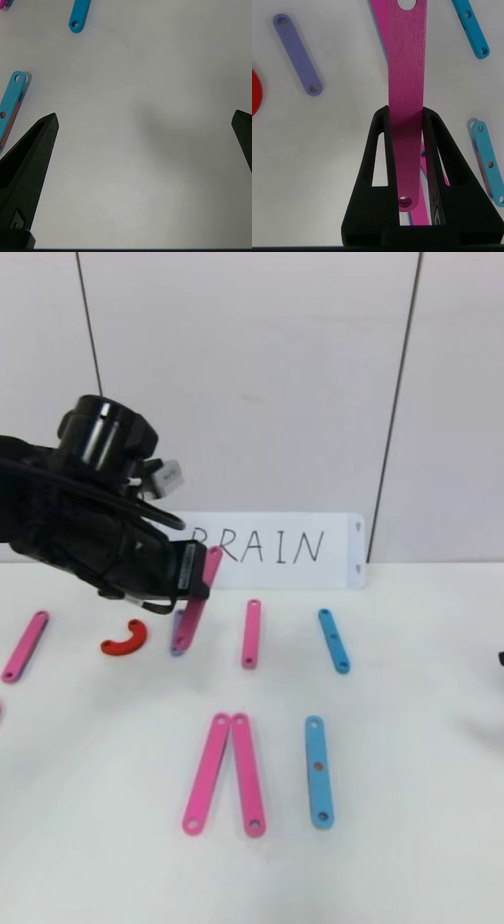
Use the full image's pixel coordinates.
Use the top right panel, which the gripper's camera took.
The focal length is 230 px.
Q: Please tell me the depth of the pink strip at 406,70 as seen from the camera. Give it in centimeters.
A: About 11.6 centimeters from the camera.
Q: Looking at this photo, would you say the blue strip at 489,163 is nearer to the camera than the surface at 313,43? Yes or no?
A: No.
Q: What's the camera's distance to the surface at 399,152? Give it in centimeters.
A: 13.2 centimeters.
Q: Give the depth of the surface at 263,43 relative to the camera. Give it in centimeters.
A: Close to 23.4 centimeters.
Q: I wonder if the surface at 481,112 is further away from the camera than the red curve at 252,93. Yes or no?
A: Yes.
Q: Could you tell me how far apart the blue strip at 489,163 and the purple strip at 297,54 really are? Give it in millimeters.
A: About 266 millimeters apart.
